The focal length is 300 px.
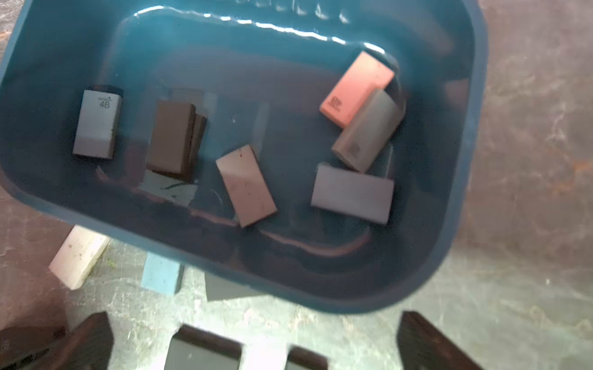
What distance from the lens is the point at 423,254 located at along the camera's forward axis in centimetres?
13.8

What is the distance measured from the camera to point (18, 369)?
0.484 feet

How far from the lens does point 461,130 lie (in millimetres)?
140

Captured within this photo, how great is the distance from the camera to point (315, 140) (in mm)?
202

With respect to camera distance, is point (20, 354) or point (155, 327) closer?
point (20, 354)

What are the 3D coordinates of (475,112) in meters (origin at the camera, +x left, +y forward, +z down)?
(-0.075, 0.139, -0.029)

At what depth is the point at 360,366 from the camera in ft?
0.637

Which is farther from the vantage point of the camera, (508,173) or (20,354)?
(508,173)

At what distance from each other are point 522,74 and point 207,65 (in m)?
0.206

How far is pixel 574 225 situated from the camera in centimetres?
20.0

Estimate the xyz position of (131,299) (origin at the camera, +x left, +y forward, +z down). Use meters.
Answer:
(0.113, 0.198, 0.073)

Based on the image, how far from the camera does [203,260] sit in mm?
134

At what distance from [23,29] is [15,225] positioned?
5.41 inches

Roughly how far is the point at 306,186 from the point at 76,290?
176 millimetres

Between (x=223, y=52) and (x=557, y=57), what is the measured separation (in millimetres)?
215

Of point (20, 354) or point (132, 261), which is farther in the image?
point (132, 261)

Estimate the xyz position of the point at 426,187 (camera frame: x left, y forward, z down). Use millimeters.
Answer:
(-63, 161, 0)

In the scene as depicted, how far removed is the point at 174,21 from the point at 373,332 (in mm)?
241

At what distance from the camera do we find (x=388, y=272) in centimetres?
15.0

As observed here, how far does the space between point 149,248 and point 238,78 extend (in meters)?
0.125

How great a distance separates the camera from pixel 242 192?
0.625ft
